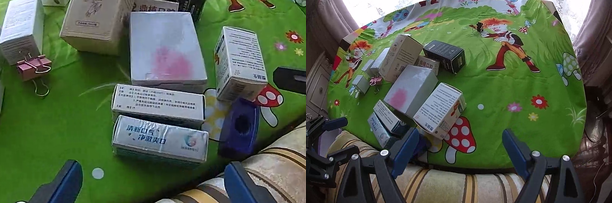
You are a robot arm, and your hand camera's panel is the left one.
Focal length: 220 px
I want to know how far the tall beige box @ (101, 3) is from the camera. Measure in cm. 18.1 centimetres
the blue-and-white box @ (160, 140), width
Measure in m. 0.025 metres
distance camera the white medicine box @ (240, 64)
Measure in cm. 18.9 centimetres
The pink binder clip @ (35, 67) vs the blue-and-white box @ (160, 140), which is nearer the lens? the blue-and-white box
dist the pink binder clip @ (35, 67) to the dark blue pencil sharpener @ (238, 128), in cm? 19.2 centimetres
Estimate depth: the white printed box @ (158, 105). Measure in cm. 17.0 centimetres
